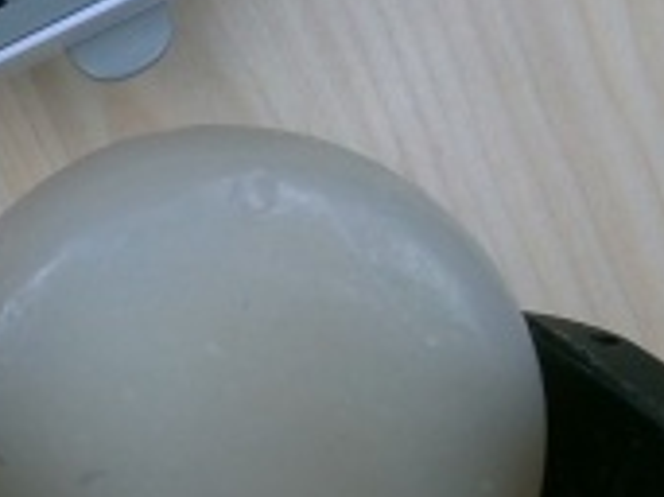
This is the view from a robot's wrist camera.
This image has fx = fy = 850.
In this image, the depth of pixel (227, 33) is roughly 204 mm.
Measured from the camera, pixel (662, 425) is 80 mm away.
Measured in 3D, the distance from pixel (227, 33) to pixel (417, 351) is 140 mm.
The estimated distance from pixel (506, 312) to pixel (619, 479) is 18 mm.
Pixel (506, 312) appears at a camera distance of 88 mm.
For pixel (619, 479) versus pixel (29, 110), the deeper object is pixel (29, 110).
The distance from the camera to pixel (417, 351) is 81 mm.
